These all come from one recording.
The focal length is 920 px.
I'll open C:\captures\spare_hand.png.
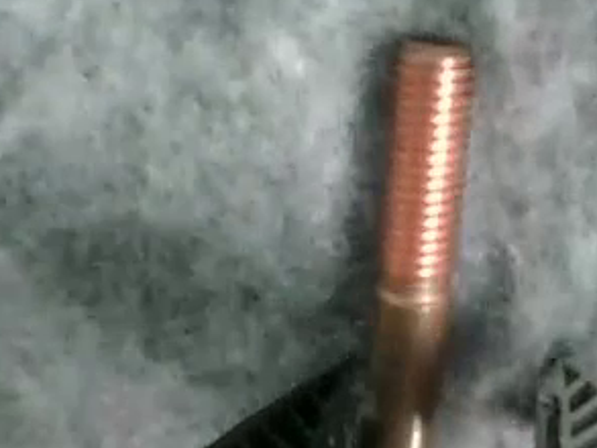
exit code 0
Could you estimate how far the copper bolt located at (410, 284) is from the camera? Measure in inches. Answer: 4.2 inches from the camera.
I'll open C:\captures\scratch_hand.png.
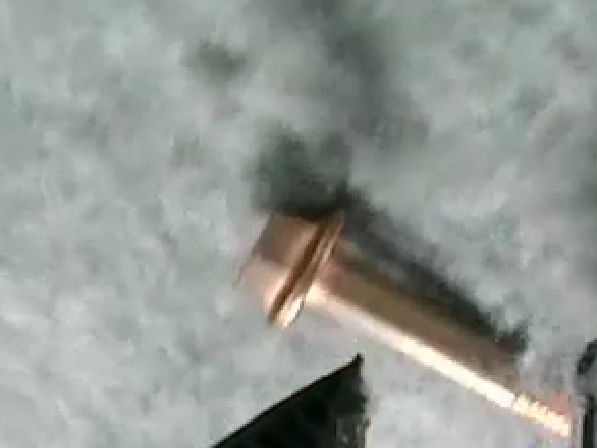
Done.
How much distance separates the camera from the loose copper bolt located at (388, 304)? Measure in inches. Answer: The loose copper bolt located at (388, 304) sits about 5.5 inches away.
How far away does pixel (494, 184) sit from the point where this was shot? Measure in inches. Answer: Close to 4.9 inches.
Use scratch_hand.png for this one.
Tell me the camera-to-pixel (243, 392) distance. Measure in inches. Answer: Estimated at 6.6 inches.
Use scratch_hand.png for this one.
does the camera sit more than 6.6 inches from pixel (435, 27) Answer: no
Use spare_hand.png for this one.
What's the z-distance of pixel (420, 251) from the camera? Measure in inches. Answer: Approximately 4.1 inches.
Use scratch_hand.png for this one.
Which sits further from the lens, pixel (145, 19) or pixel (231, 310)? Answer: I'd go with pixel (231, 310).
